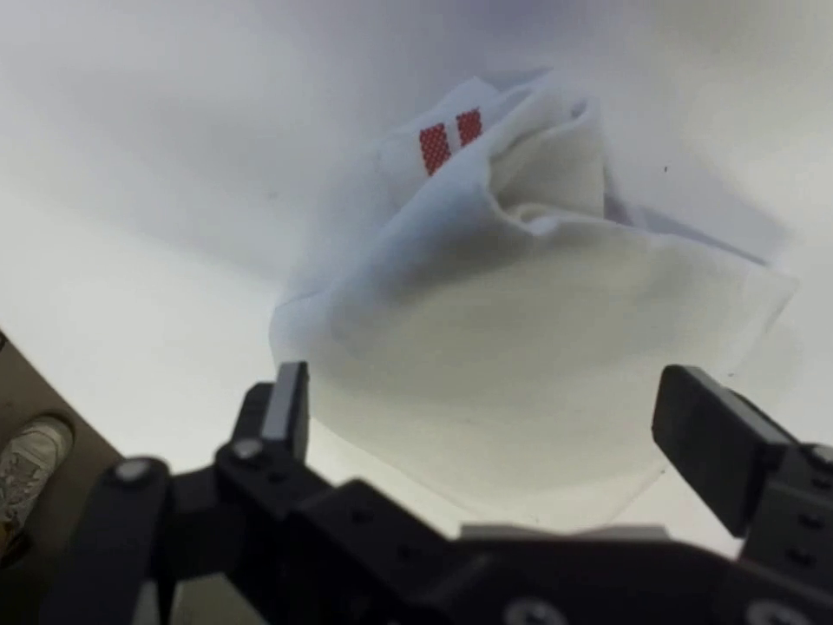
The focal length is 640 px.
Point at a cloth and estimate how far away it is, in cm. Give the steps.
Pixel: (492, 309)
Opposite edges: (396, 466), (609, 185)
Span in the image = √((609 - 396)² + (466 - 185)²) = 353 px
True span ≈ 13.7 cm
Depth = focal length · true span / span in the image = 640 · 13.7 / 353 = 24.8 cm
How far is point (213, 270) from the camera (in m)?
0.246
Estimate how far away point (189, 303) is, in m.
0.252
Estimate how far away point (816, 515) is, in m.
0.093
